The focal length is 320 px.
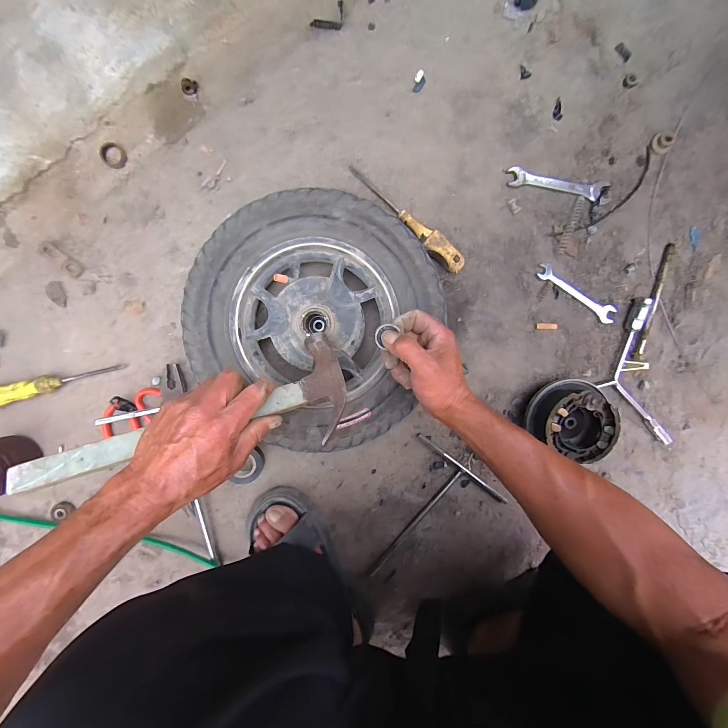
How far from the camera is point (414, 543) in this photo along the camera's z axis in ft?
1.715

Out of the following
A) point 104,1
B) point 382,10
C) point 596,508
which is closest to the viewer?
point 596,508

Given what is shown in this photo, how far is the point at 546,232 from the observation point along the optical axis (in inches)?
19.18

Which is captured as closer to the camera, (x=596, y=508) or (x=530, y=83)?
(x=596, y=508)

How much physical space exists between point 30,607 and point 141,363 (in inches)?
12.19

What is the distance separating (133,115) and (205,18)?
0.528 feet

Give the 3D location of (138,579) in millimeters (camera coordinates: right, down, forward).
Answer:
(-358, 343, 502)

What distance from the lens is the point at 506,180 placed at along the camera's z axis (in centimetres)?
47.7

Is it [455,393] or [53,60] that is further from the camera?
[53,60]

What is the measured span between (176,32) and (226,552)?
742mm

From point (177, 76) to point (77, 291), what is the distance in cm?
33.1

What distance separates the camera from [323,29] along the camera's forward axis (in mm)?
452

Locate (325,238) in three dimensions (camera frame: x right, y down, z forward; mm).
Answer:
(-49, -159, 401)

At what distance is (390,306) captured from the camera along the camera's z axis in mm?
416

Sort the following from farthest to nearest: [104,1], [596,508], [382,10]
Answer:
1. [382,10]
2. [104,1]
3. [596,508]

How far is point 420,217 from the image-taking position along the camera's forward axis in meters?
0.473

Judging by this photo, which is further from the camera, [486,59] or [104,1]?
[486,59]

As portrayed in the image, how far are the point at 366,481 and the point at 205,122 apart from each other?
58.3cm

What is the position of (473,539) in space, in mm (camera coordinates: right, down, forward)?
(180, 290, 522)

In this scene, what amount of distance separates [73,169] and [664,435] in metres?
0.975

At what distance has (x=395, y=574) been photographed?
52.4 centimetres

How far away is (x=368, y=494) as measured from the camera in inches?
19.87

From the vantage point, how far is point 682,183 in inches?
19.38
